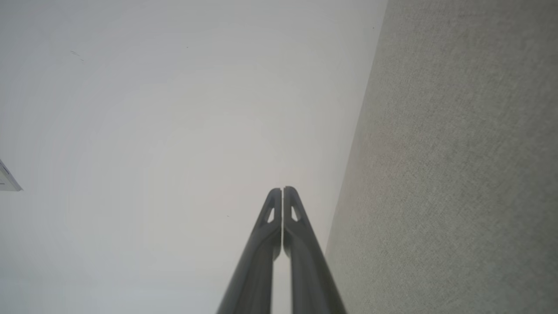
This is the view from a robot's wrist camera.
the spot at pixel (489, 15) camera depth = 133mm
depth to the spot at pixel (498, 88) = 129mm
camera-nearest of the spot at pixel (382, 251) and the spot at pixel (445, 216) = the spot at pixel (445, 216)
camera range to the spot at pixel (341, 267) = 438mm
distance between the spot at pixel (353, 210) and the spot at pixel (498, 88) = 289mm
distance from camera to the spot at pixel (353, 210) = 382mm
